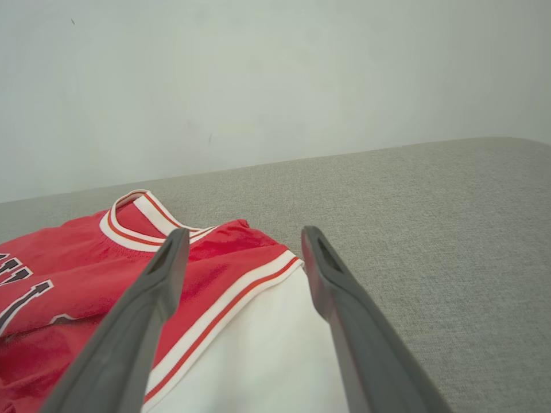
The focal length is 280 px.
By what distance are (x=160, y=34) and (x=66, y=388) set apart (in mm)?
587

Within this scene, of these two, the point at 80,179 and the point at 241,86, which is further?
the point at 80,179

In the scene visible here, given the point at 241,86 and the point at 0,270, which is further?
the point at 241,86

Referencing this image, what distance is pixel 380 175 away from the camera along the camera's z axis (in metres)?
0.332

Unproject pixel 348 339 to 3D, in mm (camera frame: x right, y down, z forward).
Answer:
(18, 34, 69)

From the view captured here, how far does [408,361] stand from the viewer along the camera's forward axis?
0.062 meters

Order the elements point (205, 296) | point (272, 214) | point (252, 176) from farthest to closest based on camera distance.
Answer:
point (252, 176), point (272, 214), point (205, 296)

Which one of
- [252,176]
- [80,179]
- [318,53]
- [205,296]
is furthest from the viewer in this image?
[80,179]

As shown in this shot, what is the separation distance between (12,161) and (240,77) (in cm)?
56.6

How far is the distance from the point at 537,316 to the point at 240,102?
52.5 centimetres

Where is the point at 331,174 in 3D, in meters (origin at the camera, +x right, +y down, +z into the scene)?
(0.067, -0.039, 0.351)

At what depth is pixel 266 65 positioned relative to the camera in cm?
52.7

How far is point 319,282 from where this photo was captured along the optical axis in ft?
0.289

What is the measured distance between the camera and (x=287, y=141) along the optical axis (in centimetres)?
59.6

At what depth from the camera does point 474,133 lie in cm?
59.0

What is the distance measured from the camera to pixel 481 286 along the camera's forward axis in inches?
7.28

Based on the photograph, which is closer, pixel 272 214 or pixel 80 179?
pixel 272 214

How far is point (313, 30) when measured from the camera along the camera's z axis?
50.3 centimetres

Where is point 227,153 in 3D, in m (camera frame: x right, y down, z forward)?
(-0.103, -0.113, 0.606)

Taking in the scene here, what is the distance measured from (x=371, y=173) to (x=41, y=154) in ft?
2.288

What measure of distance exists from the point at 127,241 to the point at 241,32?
432mm

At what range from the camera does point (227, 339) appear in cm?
16.6

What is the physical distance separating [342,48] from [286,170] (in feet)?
0.927
